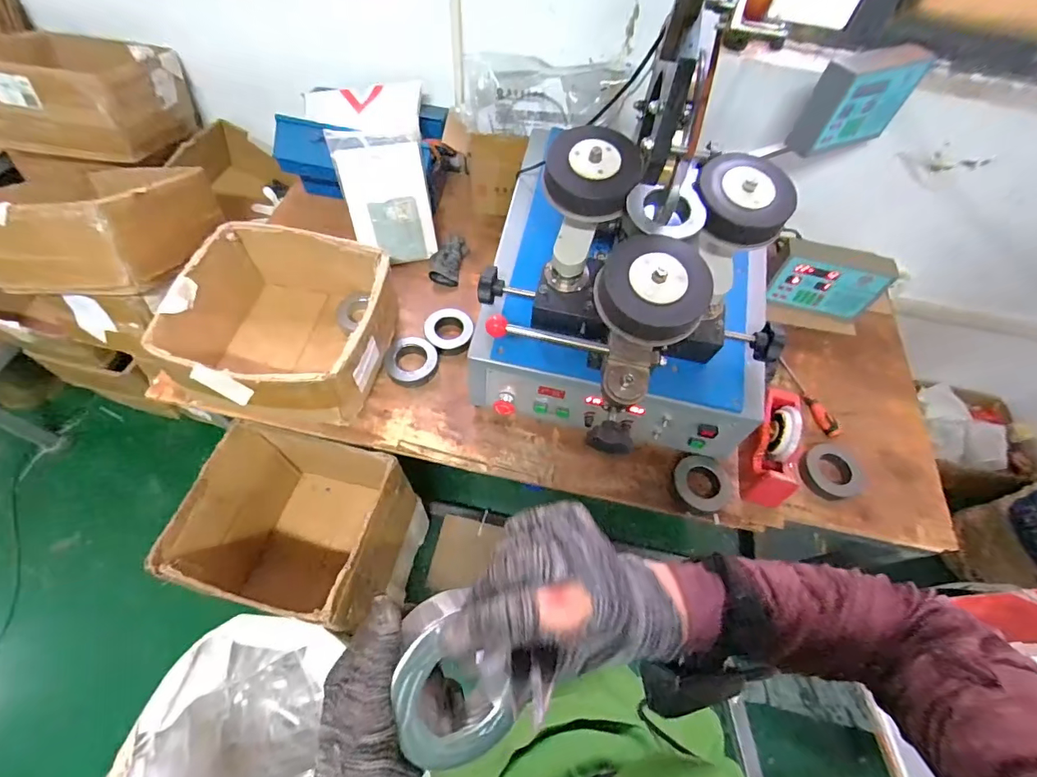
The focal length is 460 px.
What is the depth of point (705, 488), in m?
0.84
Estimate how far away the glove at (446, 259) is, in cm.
109.2
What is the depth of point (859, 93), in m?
0.84
